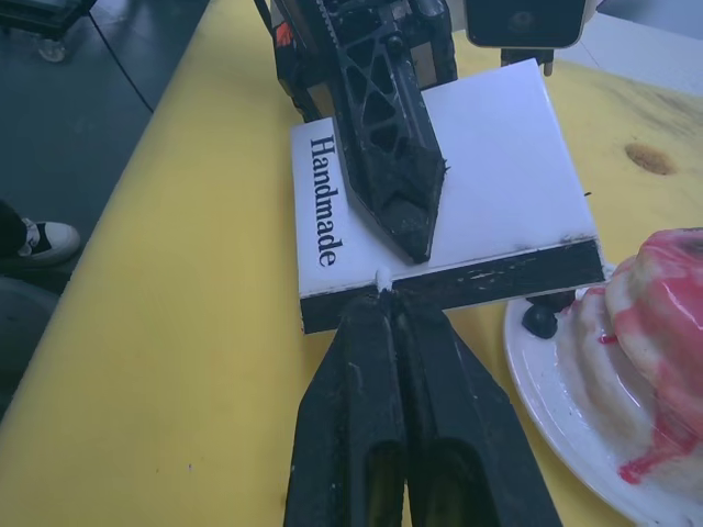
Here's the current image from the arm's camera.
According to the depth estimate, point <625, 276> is 0.16 metres from the camera.
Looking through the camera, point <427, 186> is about 0.12 metres away.
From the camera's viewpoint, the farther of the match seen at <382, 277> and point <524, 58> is point <524, 58>.
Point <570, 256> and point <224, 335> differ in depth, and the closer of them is point <570, 256>.
